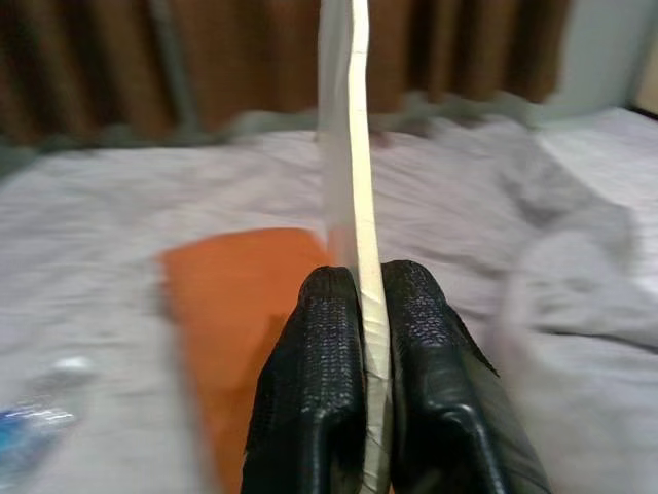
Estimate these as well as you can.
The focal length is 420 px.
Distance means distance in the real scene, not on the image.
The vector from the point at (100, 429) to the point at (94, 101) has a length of 75.7cm.
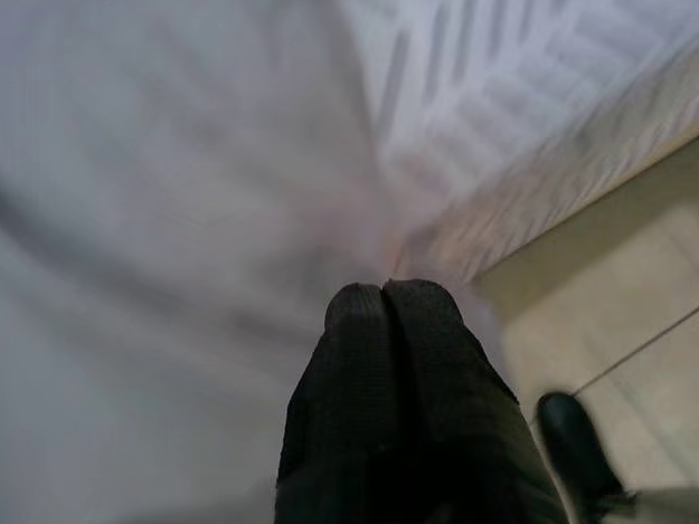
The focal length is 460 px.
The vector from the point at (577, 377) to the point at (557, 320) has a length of 8.6cm.
